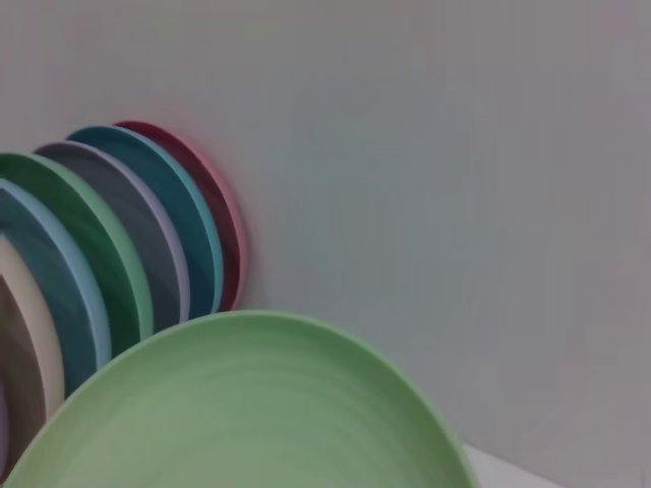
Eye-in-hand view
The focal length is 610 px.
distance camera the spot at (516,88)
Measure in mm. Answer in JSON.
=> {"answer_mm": 374}
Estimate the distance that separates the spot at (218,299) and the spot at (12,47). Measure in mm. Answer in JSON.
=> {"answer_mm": 304}
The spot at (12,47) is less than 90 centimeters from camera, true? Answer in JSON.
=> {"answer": true}
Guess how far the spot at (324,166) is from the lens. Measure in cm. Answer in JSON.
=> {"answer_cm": 44.7}
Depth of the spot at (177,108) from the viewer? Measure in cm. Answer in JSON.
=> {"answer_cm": 49.2}
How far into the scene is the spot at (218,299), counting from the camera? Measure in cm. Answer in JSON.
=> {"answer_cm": 47.2}
